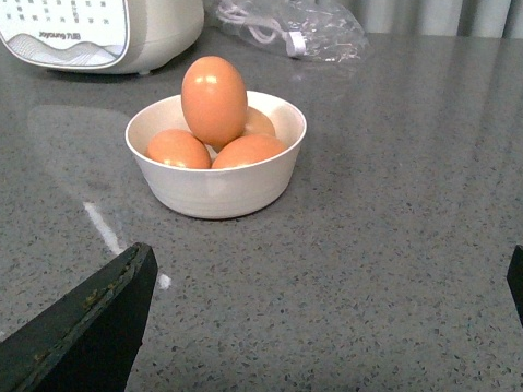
<question>Given a maximum fingertip travel of 20 centimeters, is the bowl at (214,192) within reach of the gripper? True or false?</question>
<answer>True</answer>
<question>Assuming the fingertips can cover 39 centimeters in a straight line, is the brown egg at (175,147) too far for them to reach? True or false?</question>
<answer>False</answer>
